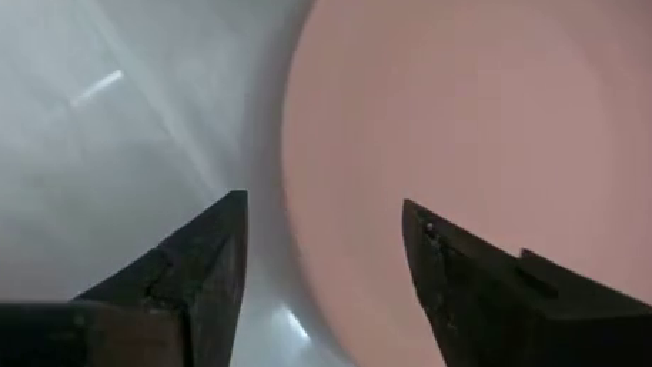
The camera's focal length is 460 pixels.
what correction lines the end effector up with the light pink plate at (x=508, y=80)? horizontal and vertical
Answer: Right: 96 mm, up: 2 mm.
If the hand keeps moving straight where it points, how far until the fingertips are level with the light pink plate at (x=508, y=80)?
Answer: Around 108 mm.
